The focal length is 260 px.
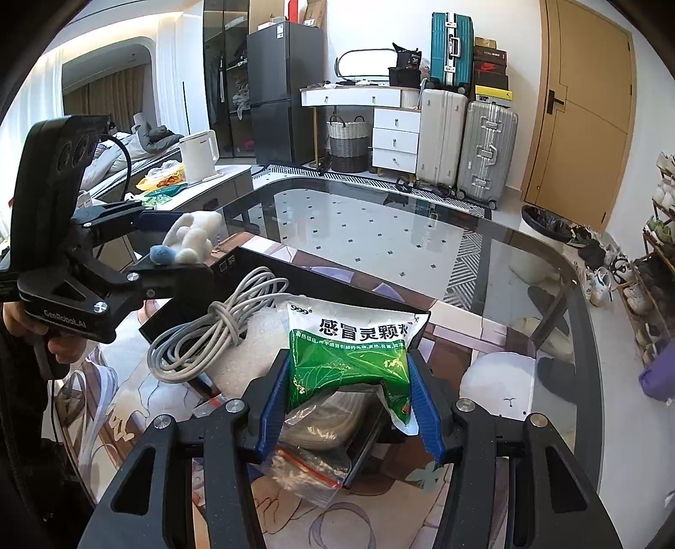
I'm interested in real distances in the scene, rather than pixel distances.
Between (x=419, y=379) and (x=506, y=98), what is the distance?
1.930m

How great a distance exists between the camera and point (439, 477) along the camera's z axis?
0.144 m

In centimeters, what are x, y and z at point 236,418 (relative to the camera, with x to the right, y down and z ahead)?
(-3.5, 3.8, 6.7)

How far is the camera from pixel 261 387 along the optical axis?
0.085 m

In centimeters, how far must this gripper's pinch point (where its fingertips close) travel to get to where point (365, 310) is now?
2.9

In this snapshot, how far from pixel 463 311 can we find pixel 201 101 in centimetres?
333.5

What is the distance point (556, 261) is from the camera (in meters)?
0.372

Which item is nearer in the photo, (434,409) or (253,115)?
(434,409)

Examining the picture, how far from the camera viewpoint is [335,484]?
86 mm

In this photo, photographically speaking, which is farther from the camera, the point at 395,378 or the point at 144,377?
the point at 144,377

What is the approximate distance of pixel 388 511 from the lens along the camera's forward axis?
128 mm

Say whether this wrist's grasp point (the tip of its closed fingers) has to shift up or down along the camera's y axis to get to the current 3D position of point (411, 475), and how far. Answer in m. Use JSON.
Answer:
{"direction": "down", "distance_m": 0.094}

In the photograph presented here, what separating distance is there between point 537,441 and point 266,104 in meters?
2.558

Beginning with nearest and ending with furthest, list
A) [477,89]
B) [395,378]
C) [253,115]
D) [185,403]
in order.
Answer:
1. [395,378]
2. [185,403]
3. [477,89]
4. [253,115]

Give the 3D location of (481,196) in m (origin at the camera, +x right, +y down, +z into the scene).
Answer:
(0.910, -0.664, 1.536)

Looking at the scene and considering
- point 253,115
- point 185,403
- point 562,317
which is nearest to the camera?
point 185,403

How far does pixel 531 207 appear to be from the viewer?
0.937m

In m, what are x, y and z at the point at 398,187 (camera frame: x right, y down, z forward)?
(0.340, -0.742, 1.713)

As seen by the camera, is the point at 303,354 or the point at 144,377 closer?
the point at 303,354

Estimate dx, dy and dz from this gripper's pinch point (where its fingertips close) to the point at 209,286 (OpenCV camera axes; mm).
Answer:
(-85, -40, 10)

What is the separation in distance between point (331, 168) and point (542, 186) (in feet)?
6.062

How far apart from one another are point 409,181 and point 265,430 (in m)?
1.975

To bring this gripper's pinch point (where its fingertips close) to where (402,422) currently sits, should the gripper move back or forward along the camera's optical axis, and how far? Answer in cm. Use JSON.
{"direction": "back", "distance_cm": 3.1}

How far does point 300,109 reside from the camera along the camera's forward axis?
1.789 metres

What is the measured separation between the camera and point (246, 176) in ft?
3.310

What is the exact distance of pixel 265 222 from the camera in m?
0.455

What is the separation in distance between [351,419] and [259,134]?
2611 millimetres
